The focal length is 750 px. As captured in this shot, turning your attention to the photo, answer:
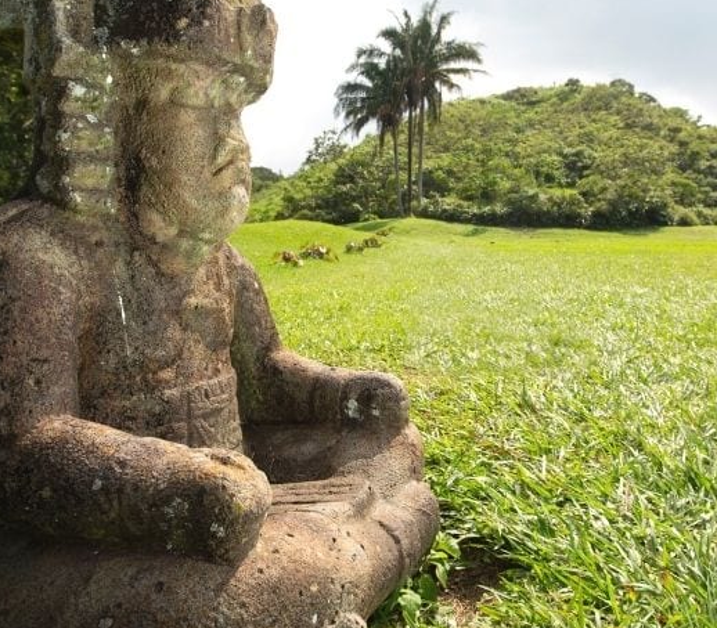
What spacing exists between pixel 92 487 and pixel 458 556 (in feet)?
4.68

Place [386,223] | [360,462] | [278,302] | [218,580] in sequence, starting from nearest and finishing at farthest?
[218,580] < [360,462] < [278,302] < [386,223]

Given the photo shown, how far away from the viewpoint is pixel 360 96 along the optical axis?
3170cm

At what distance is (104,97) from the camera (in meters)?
1.79

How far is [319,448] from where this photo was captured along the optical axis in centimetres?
244

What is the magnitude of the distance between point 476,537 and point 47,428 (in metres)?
1.62

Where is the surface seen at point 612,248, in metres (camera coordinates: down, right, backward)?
(-1.82, 7.00, -20.83)

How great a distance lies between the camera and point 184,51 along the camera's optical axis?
1.77 metres

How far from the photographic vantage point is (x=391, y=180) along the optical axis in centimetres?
3532

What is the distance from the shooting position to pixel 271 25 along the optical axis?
193cm

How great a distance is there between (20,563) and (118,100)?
1.10 metres

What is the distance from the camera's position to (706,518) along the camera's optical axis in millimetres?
2650

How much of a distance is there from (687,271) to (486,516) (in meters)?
11.4

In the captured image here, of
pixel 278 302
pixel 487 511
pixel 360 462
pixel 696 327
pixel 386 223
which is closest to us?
pixel 360 462

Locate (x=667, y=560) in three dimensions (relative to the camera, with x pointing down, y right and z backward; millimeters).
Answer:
(751, 940, -2322)

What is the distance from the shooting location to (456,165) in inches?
1595

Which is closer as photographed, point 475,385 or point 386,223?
point 475,385

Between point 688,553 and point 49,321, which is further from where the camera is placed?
point 688,553

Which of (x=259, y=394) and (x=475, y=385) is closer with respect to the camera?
(x=259, y=394)

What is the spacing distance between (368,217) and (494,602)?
30647 millimetres

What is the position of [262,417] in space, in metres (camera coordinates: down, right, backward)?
(0.35, -0.32, -2.53)

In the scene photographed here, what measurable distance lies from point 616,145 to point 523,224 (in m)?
17.2

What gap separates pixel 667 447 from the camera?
134 inches
